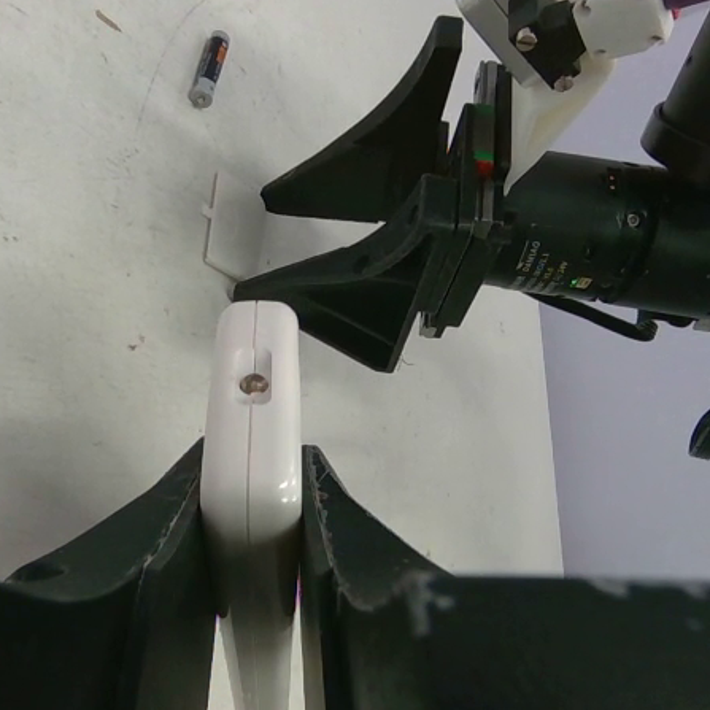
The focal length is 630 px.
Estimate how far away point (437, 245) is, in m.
0.214
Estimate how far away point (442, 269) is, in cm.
22.8
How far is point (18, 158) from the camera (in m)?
0.208
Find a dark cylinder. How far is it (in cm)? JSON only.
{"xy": [625, 234], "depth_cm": 23.1}
